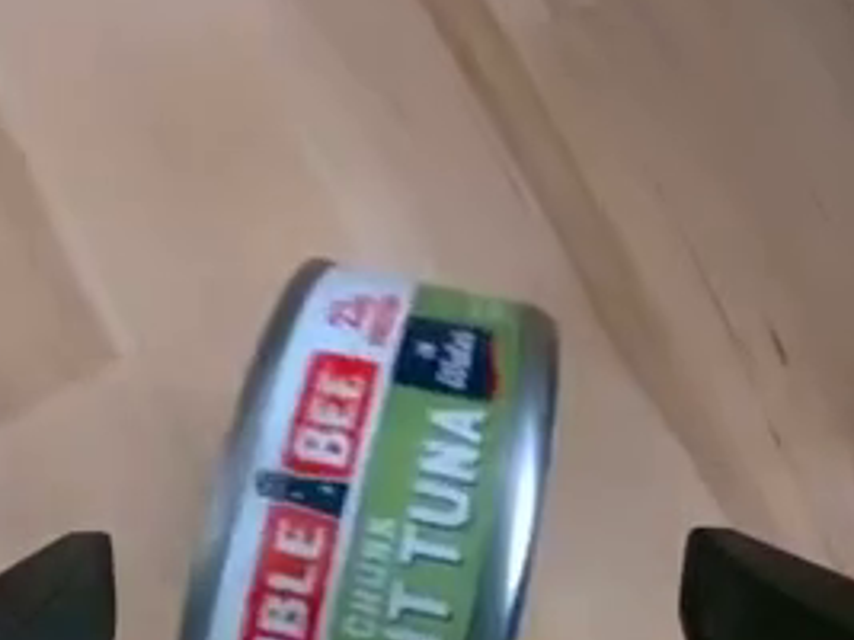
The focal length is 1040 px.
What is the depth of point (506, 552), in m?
0.113
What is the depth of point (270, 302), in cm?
19.7
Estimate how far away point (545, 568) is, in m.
0.185
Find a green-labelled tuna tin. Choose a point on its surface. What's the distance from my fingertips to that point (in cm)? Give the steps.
Where the fingertips would meet: pixel (413, 572), depth ~ 10.9 cm
Green-labelled tuna tin: pixel (363, 558), depth ~ 11.4 cm
Ahead = object depth - fingertip depth = 11.4 - 10.9 = 0.5 cm
Right of the fingertips ~ -0.5 cm
Down from the fingertips ~ -0.1 cm
Straight-line distance = sqrt(ahead**2 + right**2 + down**2) = sqrt(0.5**2 + (-0.5)**2 + (-0.1)**2) = 0.7 cm
